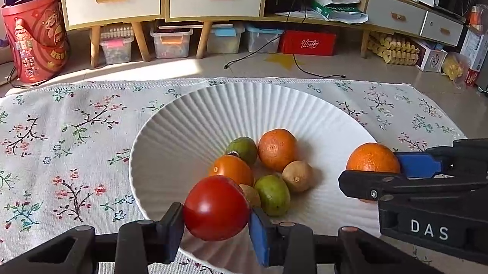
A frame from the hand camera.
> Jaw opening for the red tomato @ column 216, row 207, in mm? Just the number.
34
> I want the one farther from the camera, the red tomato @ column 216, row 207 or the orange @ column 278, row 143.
orange
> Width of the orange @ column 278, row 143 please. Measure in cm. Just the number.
3.5
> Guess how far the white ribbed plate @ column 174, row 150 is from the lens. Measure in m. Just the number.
0.234
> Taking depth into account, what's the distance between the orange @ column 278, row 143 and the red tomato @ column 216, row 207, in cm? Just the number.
11.3
